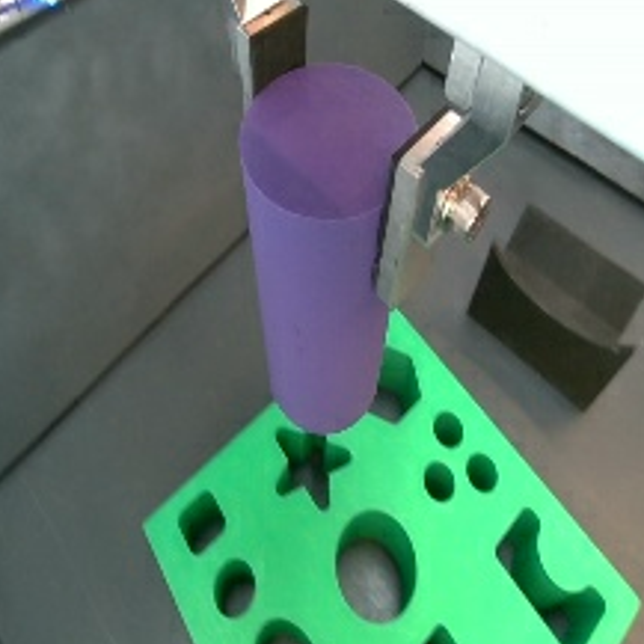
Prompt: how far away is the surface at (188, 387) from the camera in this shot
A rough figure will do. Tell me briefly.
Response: 0.41 m.

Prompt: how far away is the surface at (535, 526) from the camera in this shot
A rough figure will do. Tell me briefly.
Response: 0.33 m.

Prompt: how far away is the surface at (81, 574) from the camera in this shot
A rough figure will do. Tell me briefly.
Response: 0.34 m.

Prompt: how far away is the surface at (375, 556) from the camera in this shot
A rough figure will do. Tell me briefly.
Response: 0.35 m.

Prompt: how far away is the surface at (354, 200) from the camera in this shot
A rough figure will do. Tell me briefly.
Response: 0.12 m.

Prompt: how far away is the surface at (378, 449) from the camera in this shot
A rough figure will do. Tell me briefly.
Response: 0.34 m.

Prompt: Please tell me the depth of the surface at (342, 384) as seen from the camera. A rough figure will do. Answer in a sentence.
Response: The depth is 0.17 m.

